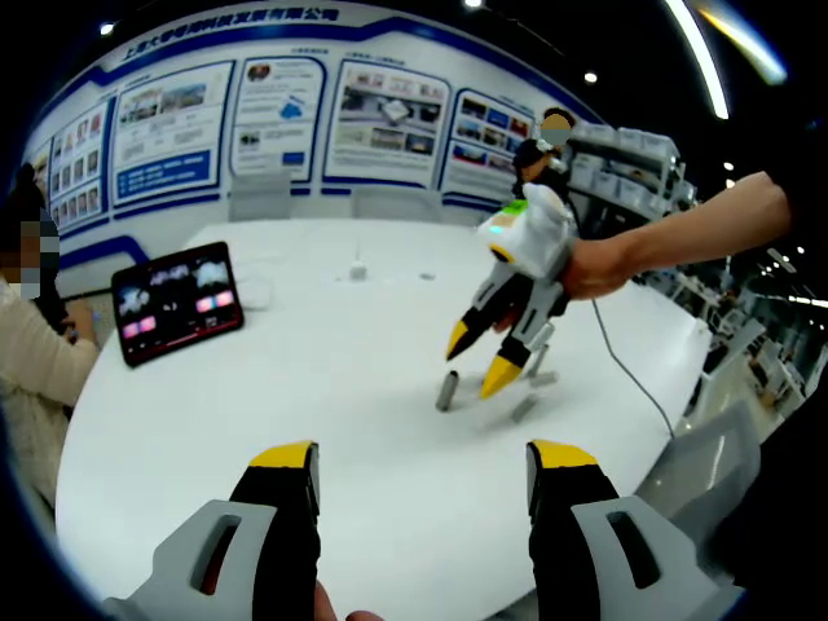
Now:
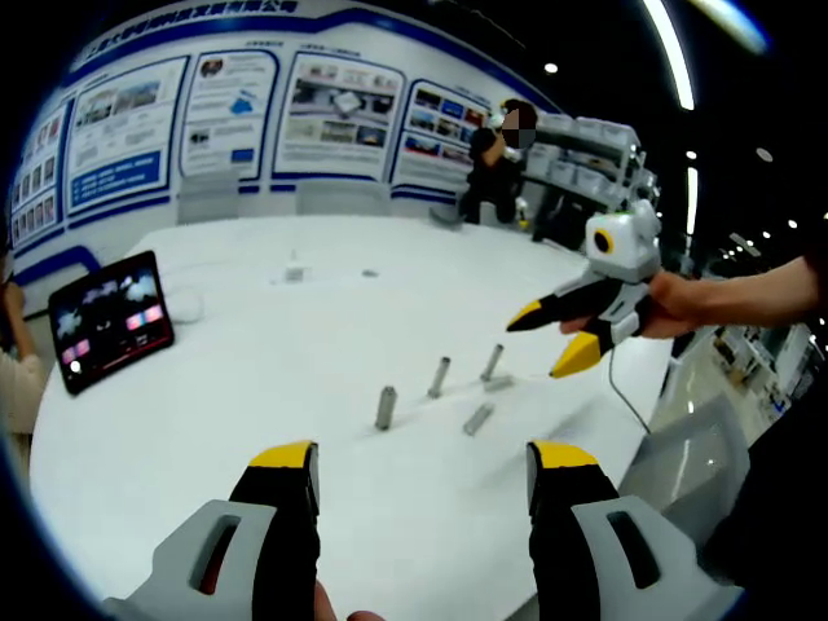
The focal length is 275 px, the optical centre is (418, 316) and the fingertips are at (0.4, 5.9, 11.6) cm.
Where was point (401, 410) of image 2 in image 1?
[459, 396]
